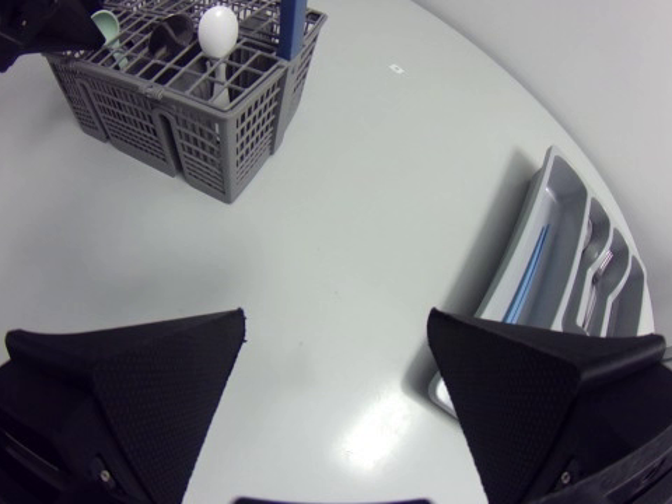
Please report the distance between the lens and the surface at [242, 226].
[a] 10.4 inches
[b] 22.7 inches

[a]

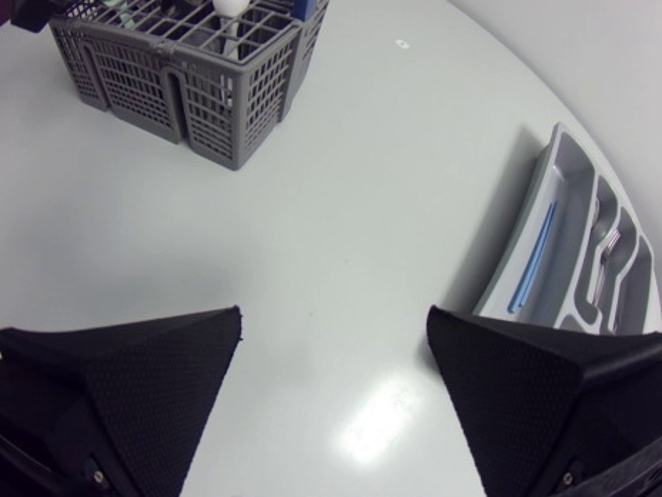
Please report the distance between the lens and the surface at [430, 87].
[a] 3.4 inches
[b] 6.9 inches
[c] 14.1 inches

[c]

